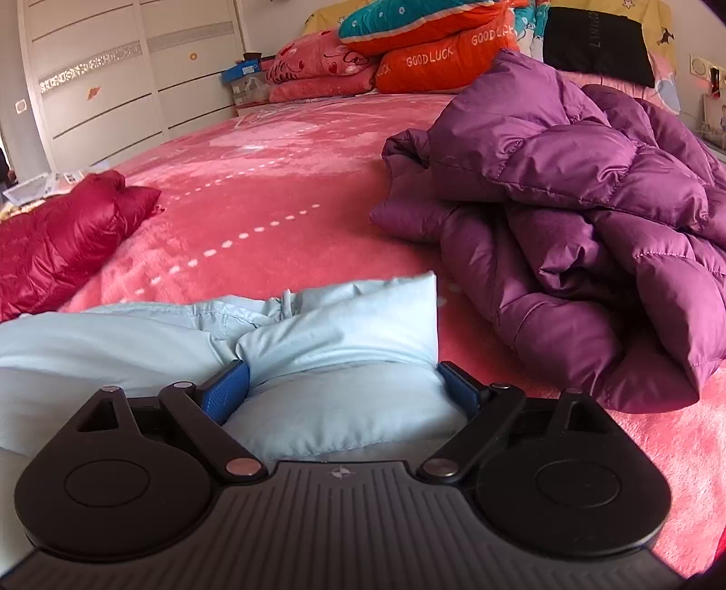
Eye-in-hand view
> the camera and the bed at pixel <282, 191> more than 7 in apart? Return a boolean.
true
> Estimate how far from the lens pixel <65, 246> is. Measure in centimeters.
25.9 cm
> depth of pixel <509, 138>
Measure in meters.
0.179 m
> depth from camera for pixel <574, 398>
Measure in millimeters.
78 mm
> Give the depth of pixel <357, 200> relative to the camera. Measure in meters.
0.366 m
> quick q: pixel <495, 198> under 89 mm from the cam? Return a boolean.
false
